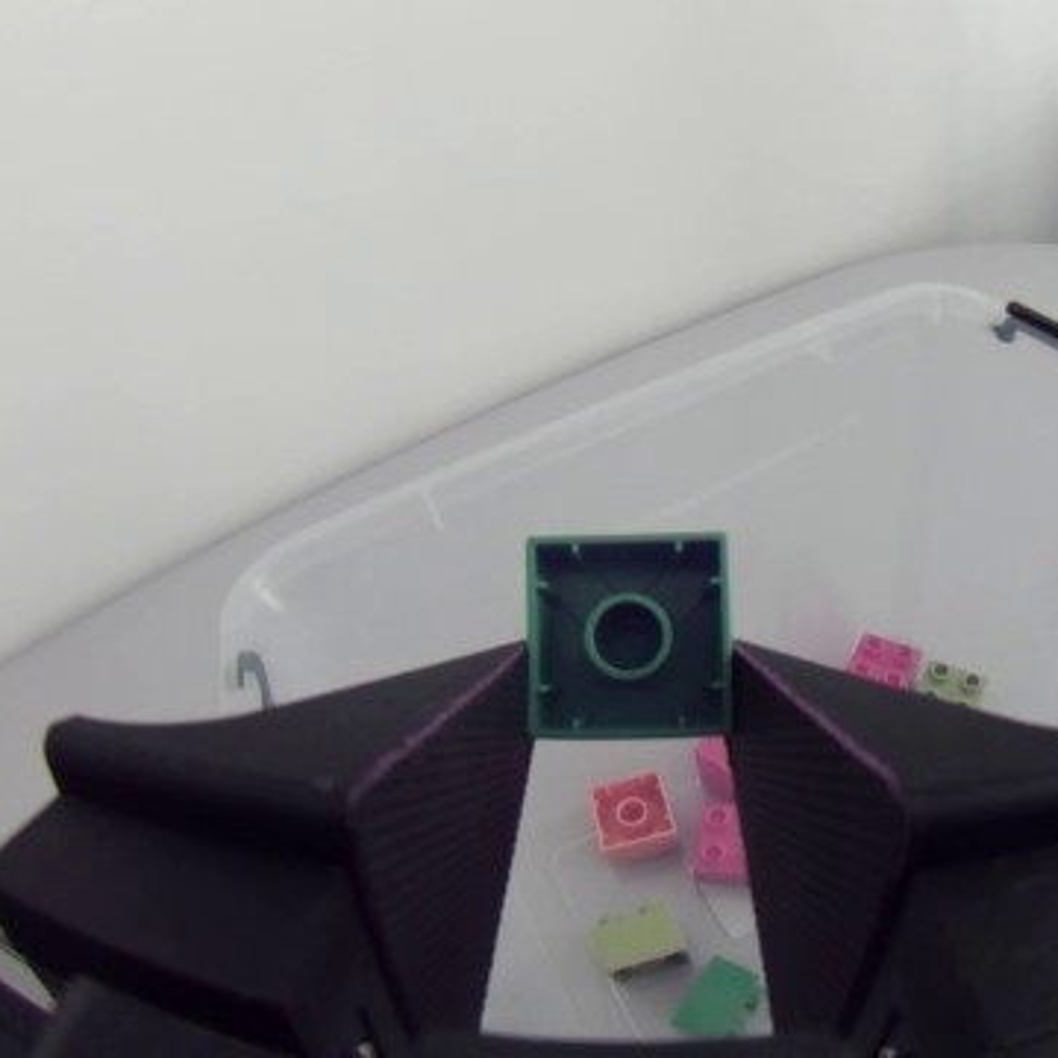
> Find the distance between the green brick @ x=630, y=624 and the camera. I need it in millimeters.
103 mm
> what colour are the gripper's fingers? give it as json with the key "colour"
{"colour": "black"}
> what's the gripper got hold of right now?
a dark green toy brick
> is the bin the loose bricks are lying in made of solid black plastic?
no, it's clear, see-through plastic
